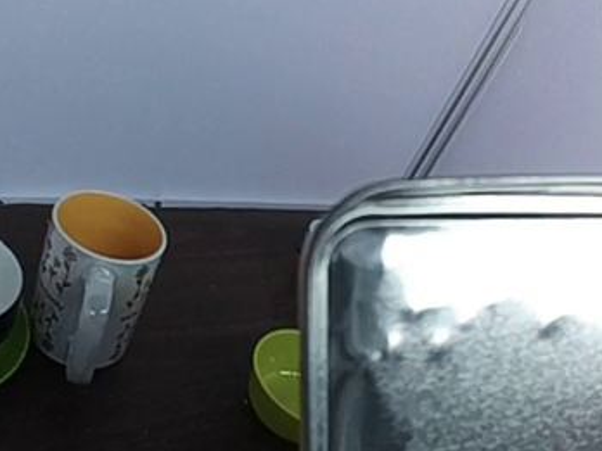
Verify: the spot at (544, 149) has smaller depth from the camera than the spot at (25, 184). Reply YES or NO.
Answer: NO
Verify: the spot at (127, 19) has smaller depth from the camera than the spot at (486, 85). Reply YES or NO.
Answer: YES
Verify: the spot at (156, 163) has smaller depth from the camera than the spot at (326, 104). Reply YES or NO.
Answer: YES
